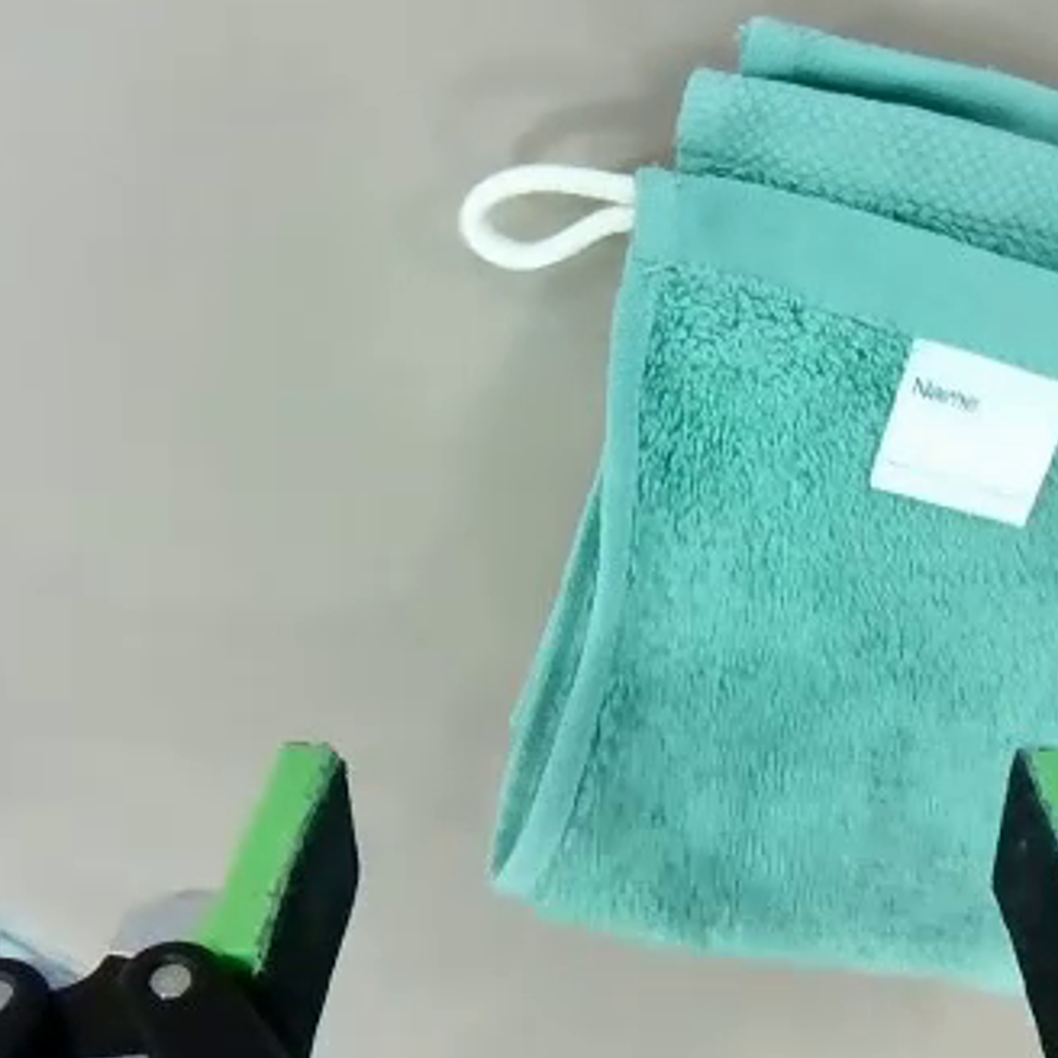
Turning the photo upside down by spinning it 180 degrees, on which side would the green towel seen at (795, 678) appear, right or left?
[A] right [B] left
B
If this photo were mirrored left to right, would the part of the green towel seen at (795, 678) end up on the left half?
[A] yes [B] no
A
